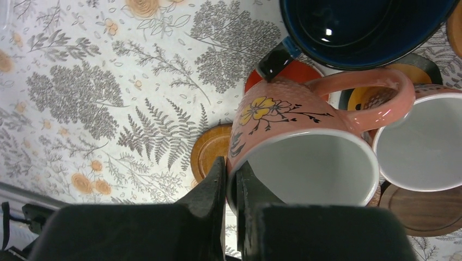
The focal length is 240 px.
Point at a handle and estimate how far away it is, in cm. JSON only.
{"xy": [286, 51], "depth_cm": 15.0}
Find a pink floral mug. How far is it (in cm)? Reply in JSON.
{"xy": [299, 142], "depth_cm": 17.6}
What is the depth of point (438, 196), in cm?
24.1
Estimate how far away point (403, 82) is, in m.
0.125
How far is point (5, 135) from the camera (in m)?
0.379
